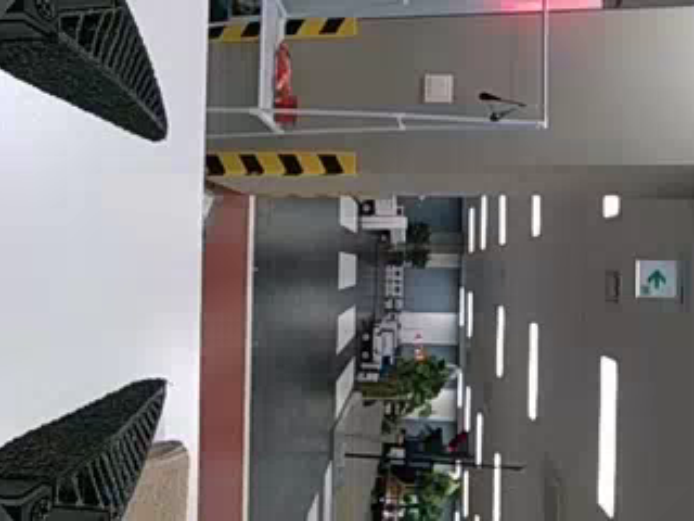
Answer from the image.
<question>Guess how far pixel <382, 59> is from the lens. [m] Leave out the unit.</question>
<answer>2.112</answer>
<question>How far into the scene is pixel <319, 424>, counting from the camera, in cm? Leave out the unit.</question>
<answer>558.6</answer>
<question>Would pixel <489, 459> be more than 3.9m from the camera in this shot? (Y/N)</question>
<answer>Y</answer>
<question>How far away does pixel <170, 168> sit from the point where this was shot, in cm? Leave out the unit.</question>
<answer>51.5</answer>
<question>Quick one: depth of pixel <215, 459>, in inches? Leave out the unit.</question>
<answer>108.6</answer>
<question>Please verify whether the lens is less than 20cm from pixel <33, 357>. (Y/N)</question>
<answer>N</answer>
